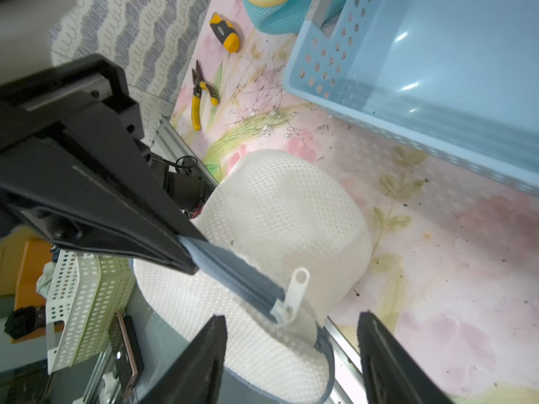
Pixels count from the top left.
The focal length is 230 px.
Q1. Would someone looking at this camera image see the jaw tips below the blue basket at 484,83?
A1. Yes.

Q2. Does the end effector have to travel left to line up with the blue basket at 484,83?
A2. no

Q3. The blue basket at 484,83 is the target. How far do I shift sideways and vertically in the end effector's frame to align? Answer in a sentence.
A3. It's 167 millimetres right and 83 millimetres up.

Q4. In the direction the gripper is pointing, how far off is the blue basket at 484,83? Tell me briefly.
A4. 154 millimetres along the approach axis.

